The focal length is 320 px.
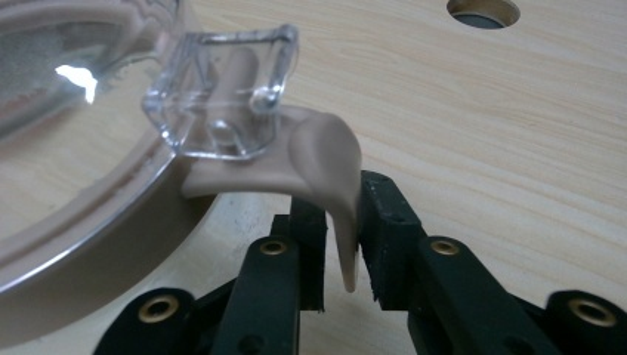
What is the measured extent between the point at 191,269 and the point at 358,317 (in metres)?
0.069

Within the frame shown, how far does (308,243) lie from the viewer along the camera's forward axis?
0.076 m

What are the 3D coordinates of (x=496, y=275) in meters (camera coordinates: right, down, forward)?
(0.073, 0.040, 0.128)

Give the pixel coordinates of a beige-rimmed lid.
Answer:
(45, 244)

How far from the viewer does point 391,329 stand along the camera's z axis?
0.119 meters

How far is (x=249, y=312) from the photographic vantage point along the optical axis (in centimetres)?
5.1

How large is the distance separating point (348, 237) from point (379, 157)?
0.273 ft

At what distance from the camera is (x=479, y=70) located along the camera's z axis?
7.70 inches

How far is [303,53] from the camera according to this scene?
211 mm

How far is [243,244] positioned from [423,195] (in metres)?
0.085

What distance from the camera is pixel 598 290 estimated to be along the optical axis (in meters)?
0.123

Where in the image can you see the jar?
(147, 224)

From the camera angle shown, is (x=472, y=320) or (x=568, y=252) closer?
(x=472, y=320)

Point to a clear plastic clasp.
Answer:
(222, 92)

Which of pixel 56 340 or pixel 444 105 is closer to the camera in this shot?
pixel 56 340

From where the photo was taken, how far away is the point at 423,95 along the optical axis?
185mm

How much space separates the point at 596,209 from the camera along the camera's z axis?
142 millimetres

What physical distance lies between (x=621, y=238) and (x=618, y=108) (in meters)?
0.083

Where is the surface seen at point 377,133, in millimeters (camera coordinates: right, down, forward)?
(34, -23, 171)
